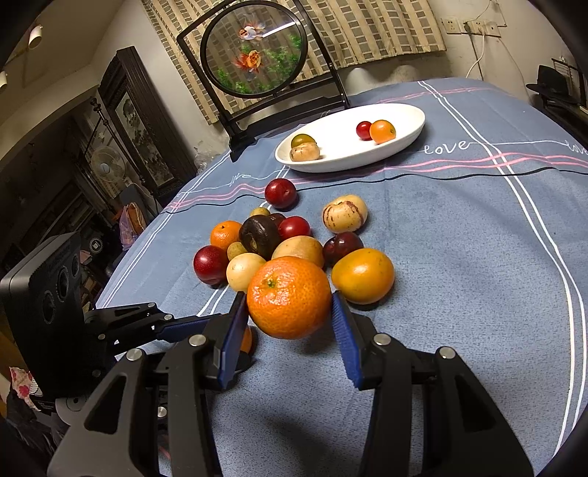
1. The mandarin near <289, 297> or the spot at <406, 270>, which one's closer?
mandarin near <289, 297>
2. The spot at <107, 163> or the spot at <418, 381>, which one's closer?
spot at <418, 381>
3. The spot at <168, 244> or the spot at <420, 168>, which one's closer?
spot at <420, 168>
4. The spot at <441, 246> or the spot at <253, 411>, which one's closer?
spot at <253, 411>
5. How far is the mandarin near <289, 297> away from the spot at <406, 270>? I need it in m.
0.095
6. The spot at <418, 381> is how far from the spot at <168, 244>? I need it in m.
0.414
